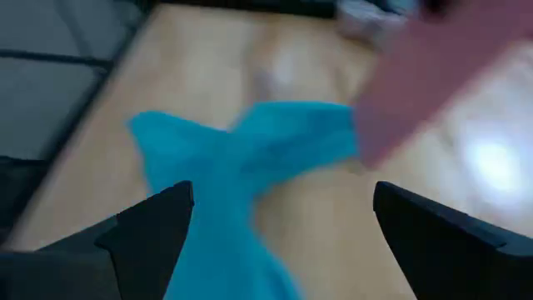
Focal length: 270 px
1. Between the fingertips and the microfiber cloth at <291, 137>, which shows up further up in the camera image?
the microfiber cloth at <291, 137>
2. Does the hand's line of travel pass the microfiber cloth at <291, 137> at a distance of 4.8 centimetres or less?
yep
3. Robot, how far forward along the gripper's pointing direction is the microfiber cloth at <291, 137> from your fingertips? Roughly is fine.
18 centimetres
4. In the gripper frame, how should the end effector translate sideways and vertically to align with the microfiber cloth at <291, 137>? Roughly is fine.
right: 2 centimetres, down: 3 centimetres
